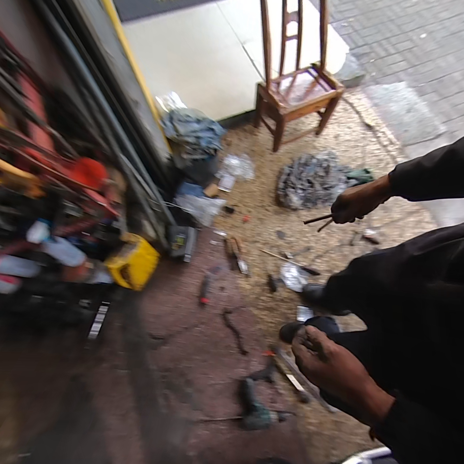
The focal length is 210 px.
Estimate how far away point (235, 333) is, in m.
1.085
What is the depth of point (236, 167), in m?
1.336
